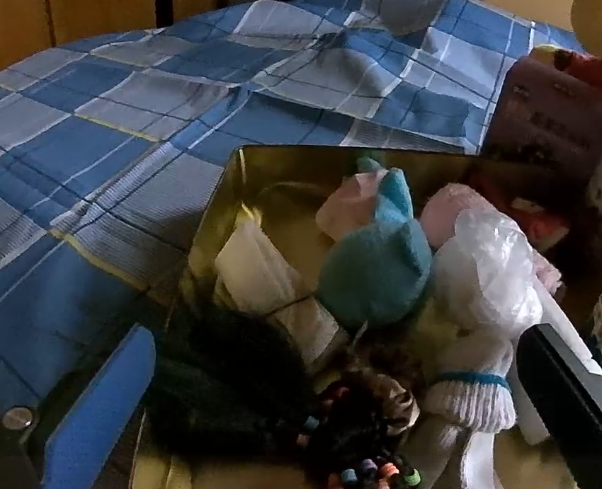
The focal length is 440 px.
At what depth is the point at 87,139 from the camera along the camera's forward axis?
436 mm

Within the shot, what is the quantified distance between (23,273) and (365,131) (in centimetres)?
35.4

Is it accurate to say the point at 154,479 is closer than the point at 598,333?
Yes

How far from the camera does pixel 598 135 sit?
285 mm

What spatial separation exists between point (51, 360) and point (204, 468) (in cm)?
12.3

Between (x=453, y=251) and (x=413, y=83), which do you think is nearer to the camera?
(x=453, y=251)

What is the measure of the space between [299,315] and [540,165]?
0.239 meters

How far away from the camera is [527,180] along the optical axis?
0.320 metres

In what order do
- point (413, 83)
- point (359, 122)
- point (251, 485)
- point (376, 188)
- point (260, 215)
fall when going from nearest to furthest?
point (251, 485), point (376, 188), point (260, 215), point (359, 122), point (413, 83)

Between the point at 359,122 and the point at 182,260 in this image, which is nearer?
the point at 182,260

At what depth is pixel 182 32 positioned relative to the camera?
70.3cm

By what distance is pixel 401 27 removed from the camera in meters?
0.676

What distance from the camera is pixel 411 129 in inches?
17.68

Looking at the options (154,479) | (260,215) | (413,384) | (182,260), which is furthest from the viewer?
(260,215)

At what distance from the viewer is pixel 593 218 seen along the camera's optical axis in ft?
0.919

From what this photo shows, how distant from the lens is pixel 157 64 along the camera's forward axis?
582mm

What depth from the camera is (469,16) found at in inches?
24.82

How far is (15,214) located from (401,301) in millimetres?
345

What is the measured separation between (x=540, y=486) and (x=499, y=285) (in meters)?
0.125

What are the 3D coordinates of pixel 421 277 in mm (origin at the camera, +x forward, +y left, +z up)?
(224, -63, -18)

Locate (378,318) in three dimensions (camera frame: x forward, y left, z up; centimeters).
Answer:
(23.6, -4.2, -4.1)

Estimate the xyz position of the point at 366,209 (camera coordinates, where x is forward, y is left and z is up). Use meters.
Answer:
(0.276, -0.042, 0.022)

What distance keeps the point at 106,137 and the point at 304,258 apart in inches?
11.09
